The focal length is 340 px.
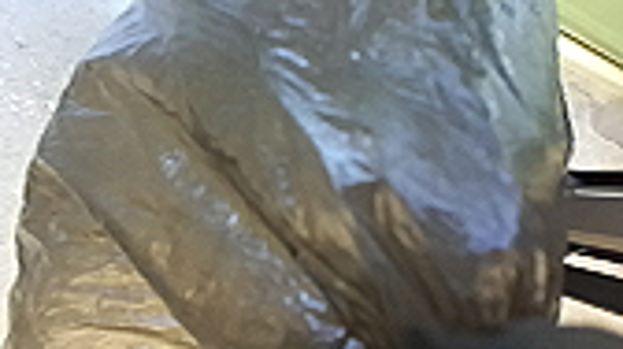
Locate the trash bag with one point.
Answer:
(213, 187)

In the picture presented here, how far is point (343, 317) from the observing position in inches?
4.85
